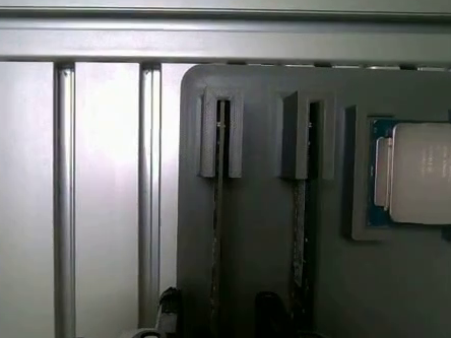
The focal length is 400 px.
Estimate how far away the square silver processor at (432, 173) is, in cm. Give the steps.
Physical size ~ 4.1 cm
Opposite edges: (431, 223), (434, 123)
Apparent size = sqrt((434 - 431)**2 + (223 - 123)**2) = 100 px
Depth = focal length * physical size / apparent size = 400 * 4.1 / 100 = 16.4 cm
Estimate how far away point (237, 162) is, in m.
0.153
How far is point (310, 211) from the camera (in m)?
0.169
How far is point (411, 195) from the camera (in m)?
0.163
